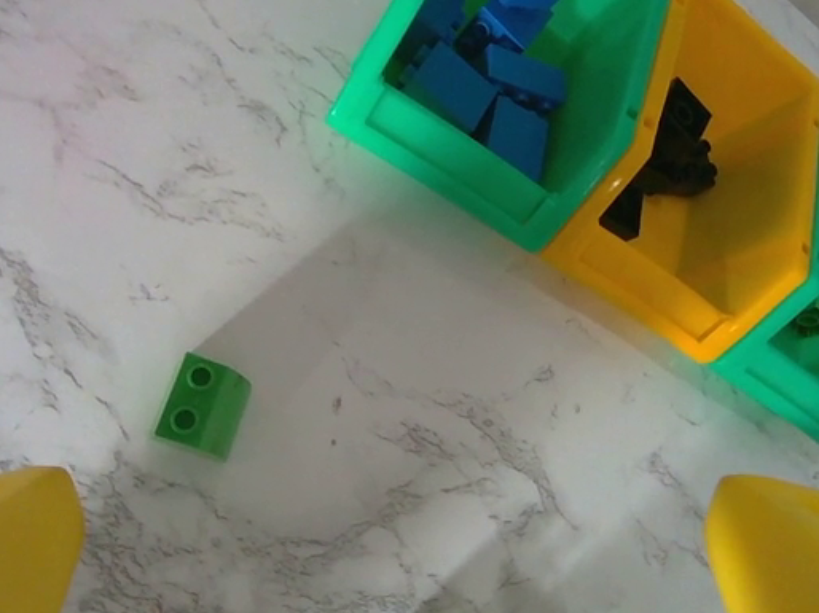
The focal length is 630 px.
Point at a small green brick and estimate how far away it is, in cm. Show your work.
Pixel: (201, 405)
Edges: (189, 448), (220, 363)
Size in pixels = sqrt((220 - 189)**2 + (448 - 363)**2) = 90 px
Real size ~ 3.2 cm
Depth = focal length * real size / size in pixels = 630 * 3.2 / 90 = 22.4 cm
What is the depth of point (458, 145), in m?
0.281
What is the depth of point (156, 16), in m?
0.281
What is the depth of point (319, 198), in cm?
29.5
